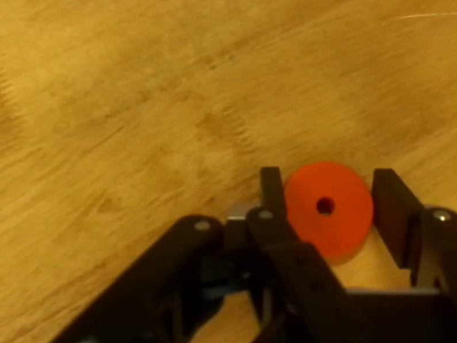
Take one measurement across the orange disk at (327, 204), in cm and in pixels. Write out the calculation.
Physical span ≈ 3.8 cm
Edge pixels: (291, 174), (366, 238)
Span in the image = √((366 - 291)² + (238 - 174)²) = 99 px
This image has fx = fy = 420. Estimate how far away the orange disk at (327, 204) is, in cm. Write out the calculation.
Distance = focal length · physical span / span in the image = 420 · 3.8 / 99 = 16.1 cm
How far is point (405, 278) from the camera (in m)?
0.170
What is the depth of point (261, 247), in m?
0.108
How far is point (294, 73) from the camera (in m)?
0.195
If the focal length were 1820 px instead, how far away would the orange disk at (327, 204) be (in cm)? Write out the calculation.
Distance = focal length · physical span / span in the image = 1820 · 3.8 / 99 = 69.9 cm
